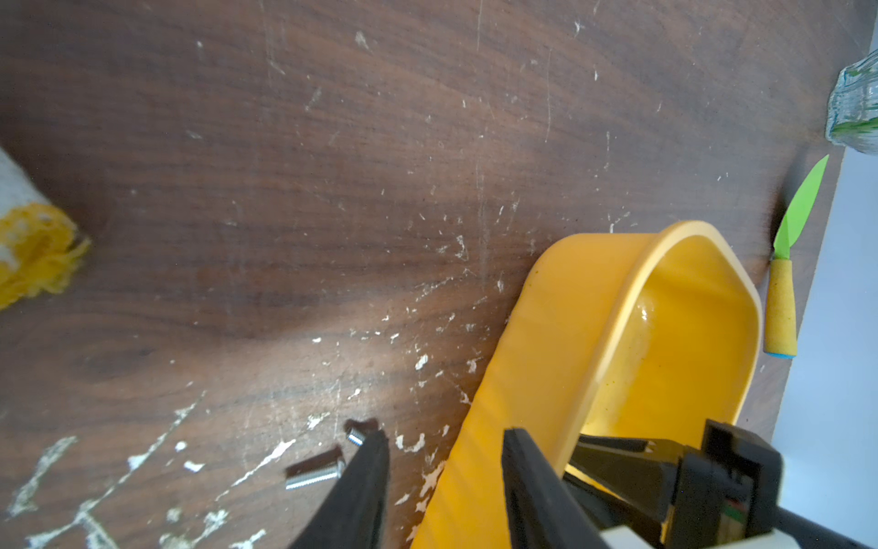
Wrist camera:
(1) What advance is still needed to bring the fingertips level with the screw @ (306, 481), in inches?
Solution: 0.7 in or so.
(2) What's the sideways correction so the jaws line up with the screw @ (306, 481), in inches?
Solution: That's 2.3 in to the left.
(3) Is the yellow handle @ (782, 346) right of the gripper or left of it?
Solution: Right for the yellow handle.
(4) tcp to the yellow handle along the approach axis, how far
Give it in inches.
Solution: That'd be 8.0 in.
(5) Given the wrist camera frame, should the end effector be moved up or down to point directly at the screw @ (306, 481)?
Solution: The answer is down.
